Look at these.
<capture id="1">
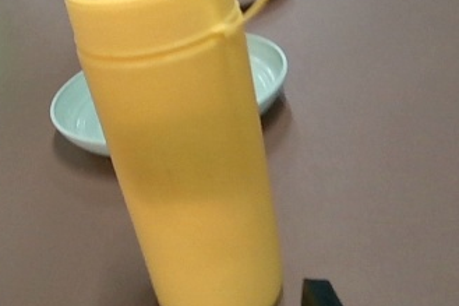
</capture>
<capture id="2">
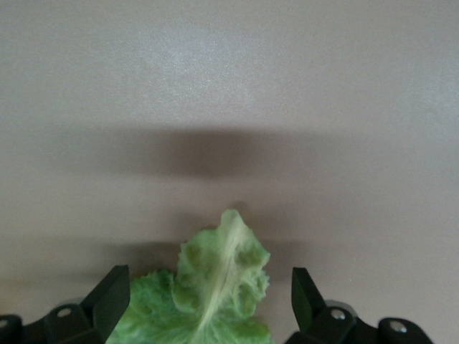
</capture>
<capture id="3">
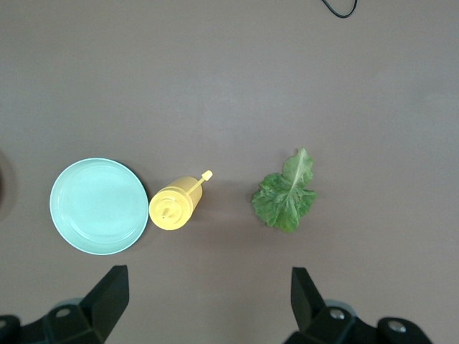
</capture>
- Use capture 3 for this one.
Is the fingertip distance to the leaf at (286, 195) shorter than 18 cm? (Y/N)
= N
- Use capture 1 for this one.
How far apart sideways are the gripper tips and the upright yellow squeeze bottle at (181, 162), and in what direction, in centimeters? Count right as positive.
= 1.1
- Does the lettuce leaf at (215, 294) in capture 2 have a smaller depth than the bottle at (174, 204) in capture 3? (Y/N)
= Y
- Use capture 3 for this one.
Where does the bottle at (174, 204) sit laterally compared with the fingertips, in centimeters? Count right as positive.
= -6.8
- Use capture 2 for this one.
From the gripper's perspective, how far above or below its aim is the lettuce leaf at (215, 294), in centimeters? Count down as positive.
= 2.0
